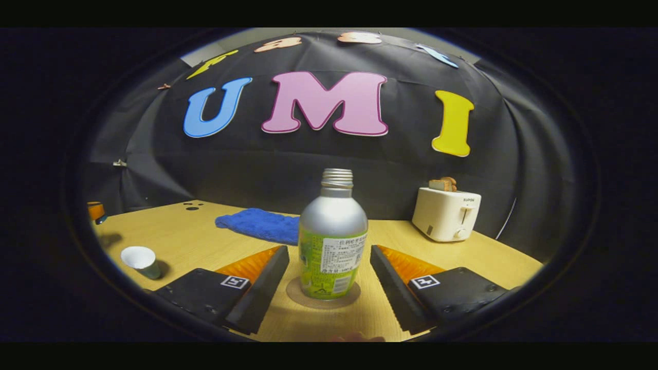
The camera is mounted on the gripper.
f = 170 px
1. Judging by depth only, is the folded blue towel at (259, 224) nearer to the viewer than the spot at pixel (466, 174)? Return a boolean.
true
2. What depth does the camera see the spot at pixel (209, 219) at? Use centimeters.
I'd say 38.5 cm.
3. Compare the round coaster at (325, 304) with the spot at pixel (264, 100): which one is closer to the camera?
It looks like the round coaster at (325, 304) is nearer.
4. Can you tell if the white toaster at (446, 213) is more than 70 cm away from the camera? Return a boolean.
false
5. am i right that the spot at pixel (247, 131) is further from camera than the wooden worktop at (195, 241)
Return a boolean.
true
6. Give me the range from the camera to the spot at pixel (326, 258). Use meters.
About 0.139 m.
